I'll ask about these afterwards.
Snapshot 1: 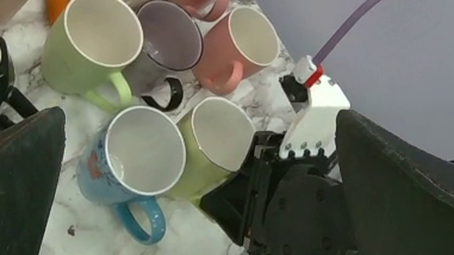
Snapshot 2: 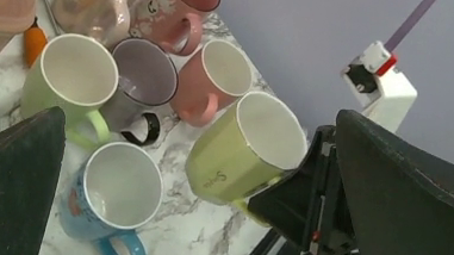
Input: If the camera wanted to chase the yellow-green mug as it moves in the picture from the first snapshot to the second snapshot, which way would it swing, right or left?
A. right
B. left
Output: A
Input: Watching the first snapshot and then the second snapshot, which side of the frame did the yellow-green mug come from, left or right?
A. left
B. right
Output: A
